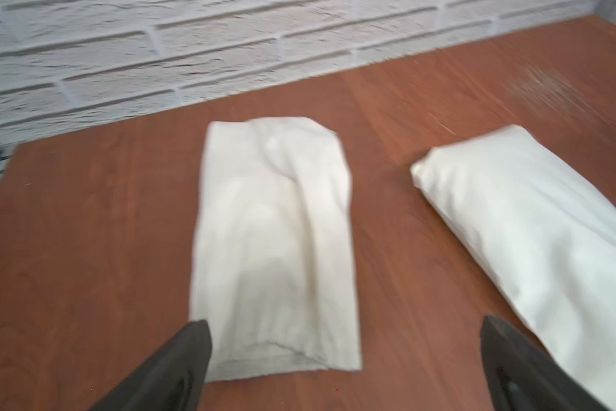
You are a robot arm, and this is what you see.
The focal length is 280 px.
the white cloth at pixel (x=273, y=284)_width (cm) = 14.0
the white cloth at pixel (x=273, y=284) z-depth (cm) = 23.9
